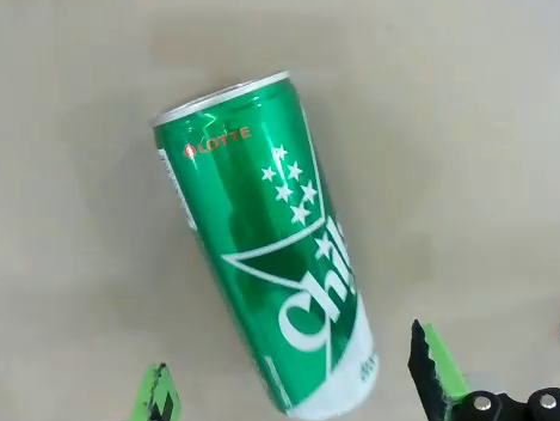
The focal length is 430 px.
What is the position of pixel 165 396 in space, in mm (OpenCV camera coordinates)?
(-36, 58, 123)

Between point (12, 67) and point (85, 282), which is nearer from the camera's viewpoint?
point (12, 67)

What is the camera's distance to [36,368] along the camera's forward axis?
18.9cm

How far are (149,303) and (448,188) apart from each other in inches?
5.93

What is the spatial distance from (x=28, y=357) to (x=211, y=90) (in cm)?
15.9

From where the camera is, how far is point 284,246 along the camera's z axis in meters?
0.139

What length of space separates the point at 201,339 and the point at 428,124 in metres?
0.146

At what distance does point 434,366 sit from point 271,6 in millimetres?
144

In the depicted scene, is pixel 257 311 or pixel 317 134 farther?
pixel 317 134

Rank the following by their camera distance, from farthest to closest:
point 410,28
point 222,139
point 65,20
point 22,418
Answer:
point 22,418 > point 410,28 > point 65,20 > point 222,139

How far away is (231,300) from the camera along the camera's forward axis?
0.152 metres

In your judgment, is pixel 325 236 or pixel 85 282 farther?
pixel 85 282

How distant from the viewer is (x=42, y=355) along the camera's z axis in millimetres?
187

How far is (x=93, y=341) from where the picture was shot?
190mm

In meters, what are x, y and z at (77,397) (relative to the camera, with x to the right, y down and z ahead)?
(-0.108, 0.098, 0.197)

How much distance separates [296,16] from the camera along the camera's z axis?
0.545 ft

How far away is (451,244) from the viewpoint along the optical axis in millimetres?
207

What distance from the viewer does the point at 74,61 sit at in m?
0.156

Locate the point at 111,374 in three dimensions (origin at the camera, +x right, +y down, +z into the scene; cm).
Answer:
(-8.5, 8.2, 19.7)

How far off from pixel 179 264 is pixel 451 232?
13.2 centimetres

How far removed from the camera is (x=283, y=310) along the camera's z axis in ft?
0.475

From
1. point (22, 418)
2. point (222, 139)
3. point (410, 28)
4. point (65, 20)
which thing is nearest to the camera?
point (222, 139)

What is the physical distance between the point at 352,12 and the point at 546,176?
13.6 centimetres
